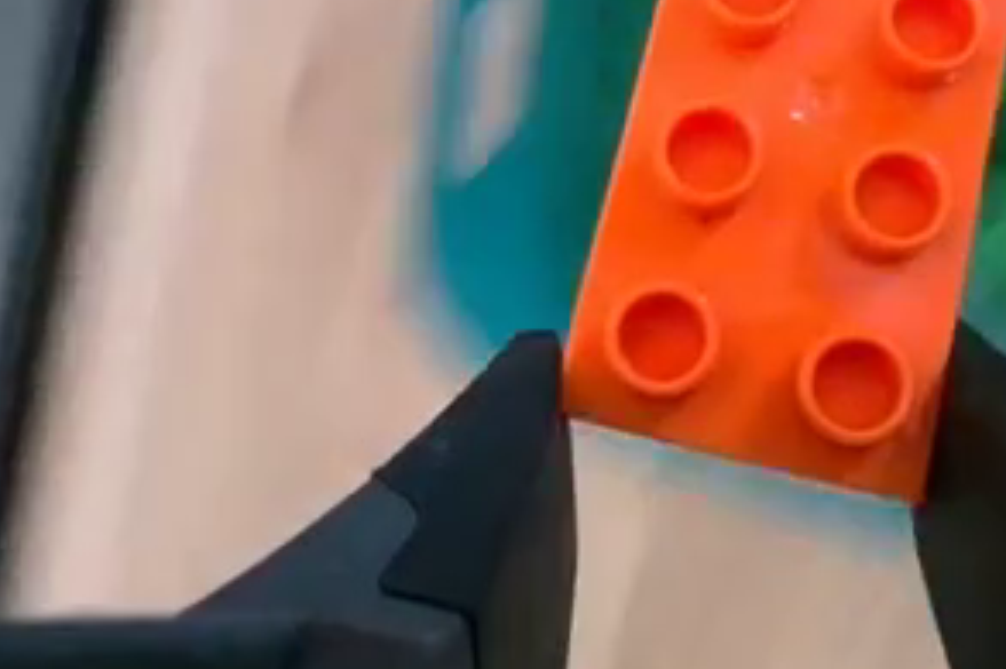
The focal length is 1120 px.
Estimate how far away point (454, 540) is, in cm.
6.4
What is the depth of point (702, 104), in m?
0.10
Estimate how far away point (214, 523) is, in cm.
41.1
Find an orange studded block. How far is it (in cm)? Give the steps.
Pixel: (763, 327)
Opposite edges: (636, 88), (981, 167)
Apparent span = √((981 - 636)² + (167 - 88)²) = 354 px
Real span ≈ 3.1 cm
Depth = focal length · real span / apparent span = 1120 · 3.1 / 354 = 9.8 cm
